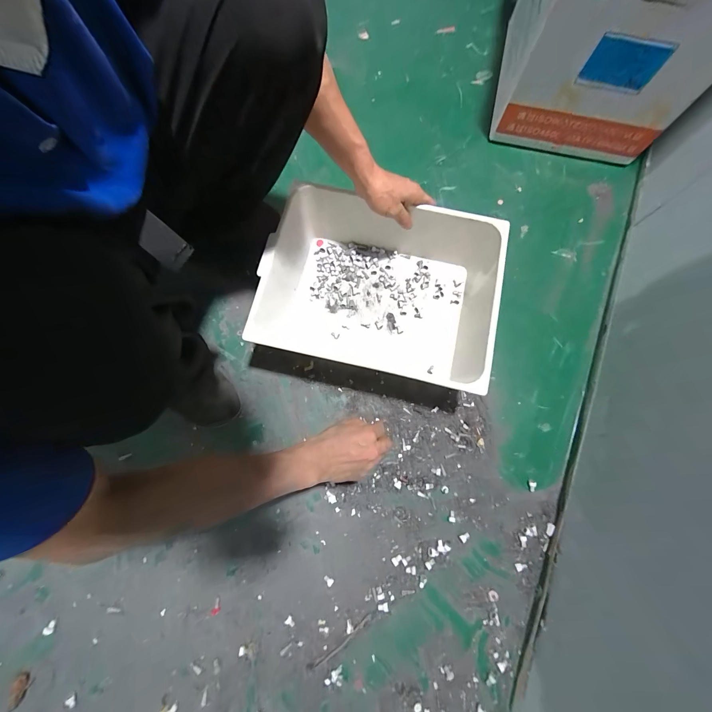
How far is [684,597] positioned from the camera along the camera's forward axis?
20.03 inches

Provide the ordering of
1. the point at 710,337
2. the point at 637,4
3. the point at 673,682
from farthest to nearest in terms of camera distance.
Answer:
the point at 673,682 > the point at 637,4 > the point at 710,337

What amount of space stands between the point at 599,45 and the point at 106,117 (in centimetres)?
67.5

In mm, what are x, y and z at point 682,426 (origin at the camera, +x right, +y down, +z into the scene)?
(478, 104, 450)

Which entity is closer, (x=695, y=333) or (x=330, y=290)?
(x=695, y=333)

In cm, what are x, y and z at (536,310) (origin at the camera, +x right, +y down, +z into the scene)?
(33.5, -8.5, 56.9)

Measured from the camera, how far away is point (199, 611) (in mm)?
472

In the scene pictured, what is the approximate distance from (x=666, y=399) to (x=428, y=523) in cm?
40.5

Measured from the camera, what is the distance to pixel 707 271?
0.35 meters

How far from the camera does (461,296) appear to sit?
0.57m

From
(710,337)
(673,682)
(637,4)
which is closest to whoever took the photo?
(710,337)

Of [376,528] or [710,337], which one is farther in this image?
[376,528]

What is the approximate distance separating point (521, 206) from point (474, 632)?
755mm

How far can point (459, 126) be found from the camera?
0.67m

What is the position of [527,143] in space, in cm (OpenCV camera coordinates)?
(35.9, -44.5, 64.3)

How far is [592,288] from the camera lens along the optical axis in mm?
576

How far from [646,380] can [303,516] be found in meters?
0.58

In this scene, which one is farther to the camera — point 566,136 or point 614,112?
point 566,136

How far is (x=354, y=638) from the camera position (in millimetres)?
461

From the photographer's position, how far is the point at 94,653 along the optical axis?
46.0 centimetres

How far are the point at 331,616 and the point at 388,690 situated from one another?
0.13 metres

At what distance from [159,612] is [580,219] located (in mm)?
1017

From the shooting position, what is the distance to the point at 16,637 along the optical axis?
46.0cm
